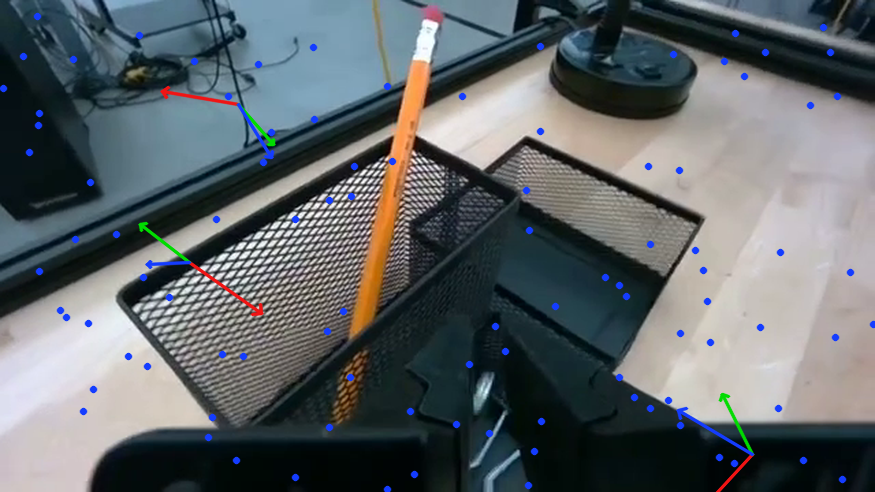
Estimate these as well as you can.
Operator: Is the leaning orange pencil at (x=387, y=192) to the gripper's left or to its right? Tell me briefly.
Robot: The leaning orange pencil at (x=387, y=192)? left.
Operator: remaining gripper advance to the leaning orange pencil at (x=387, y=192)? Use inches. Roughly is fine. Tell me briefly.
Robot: The leaning orange pencil at (x=387, y=192) is 2 in ahead.
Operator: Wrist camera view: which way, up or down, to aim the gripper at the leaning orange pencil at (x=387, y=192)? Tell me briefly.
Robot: I'd say up.
